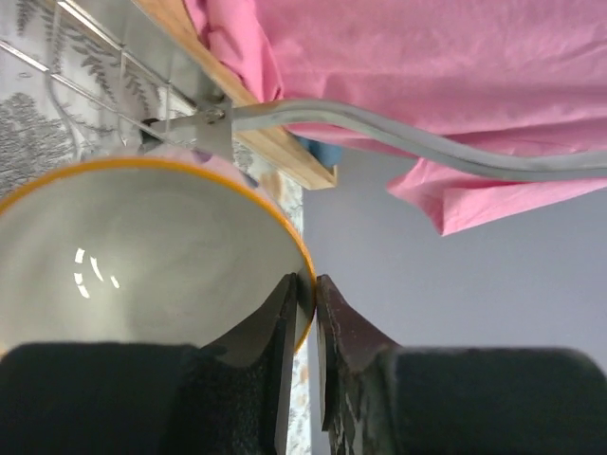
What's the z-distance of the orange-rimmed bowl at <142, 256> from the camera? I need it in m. 0.159 m
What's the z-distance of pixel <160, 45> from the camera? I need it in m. 0.205 m
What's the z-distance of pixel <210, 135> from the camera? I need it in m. 0.252 m
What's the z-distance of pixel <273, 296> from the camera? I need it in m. 0.113 m
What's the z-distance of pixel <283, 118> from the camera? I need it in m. 0.246 m
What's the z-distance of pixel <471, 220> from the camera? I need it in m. 0.395 m
